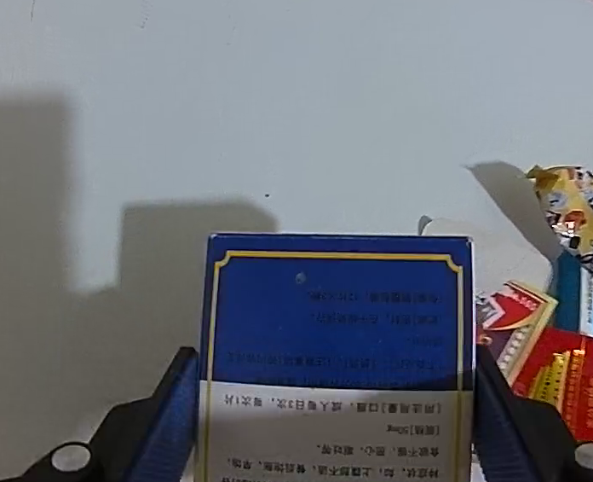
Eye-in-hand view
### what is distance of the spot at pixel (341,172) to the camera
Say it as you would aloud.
two hundred twenty-three millimetres

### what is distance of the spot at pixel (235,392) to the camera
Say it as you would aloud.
one hundred eight millimetres

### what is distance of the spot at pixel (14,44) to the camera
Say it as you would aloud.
one hundred ninety-four millimetres

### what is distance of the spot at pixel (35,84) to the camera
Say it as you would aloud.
one hundred ninety-one millimetres

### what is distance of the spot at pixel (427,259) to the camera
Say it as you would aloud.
one hundred nine millimetres

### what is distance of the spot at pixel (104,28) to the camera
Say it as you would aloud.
two hundred eleven millimetres

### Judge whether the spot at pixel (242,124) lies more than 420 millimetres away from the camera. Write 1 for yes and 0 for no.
0

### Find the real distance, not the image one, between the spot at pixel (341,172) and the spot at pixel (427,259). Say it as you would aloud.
one hundred nineteen millimetres

